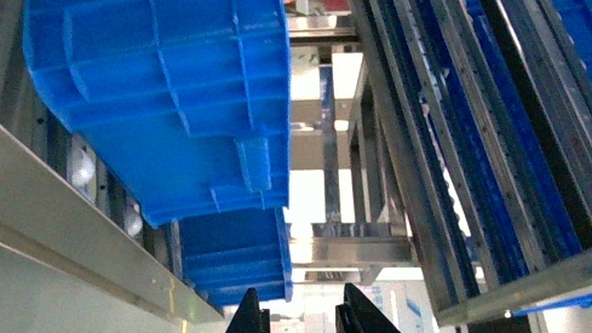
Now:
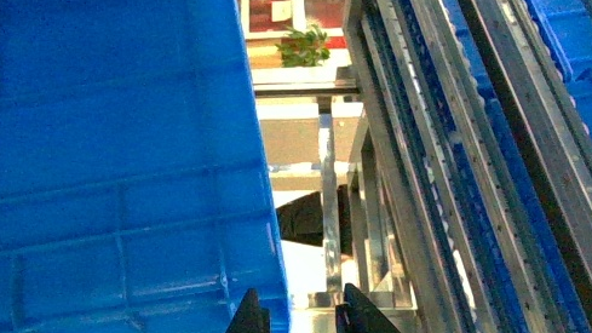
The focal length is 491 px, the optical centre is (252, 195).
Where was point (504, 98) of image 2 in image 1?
[490, 13]
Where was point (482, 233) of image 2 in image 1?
[472, 152]
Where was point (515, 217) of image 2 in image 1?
[501, 128]
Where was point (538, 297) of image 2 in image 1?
[520, 196]
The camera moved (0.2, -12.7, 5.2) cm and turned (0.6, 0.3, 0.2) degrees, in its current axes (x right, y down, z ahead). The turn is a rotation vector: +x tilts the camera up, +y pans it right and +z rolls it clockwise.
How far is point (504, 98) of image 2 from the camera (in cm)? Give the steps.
Match in image 1: (490, 13)
Lens distortion: small
Without the rotation = (490, 13) rotated by (-0.6, -0.3, -0.2) degrees = (485, 18)
Disparity in y = 18 - 98 = -80 px
Pixels from centre = 18 - 195 = -177 px
Depth = (focal length × move down - pixels from centre × move ahead) / disparity = (491 × (-12.7) - (-177) × 5.2) / (-80) = (-6235.7 - (-920.4)) / (-80) = -5315.3 / (-80) = 66.4 cm
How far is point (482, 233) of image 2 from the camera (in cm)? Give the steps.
Match in image 1: (472, 152)
Lens distortion: small
Without the rotation = (472, 152) rotated by (-0.6, -0.3, -0.2) degrees = (469, 157)
Disparity in y = 157 - 233 = -76 px
Pixels from centre = 157 - 195 = -38 px
Depth = (focal length × move down - pixels from centre × move ahead) / disparity = (491 × (-12.7) - (-38) × 5.2) / (-76) = (-6235.7 - (-197.6)) / (-76) = -6038.1 / (-76) = 79.4 cm
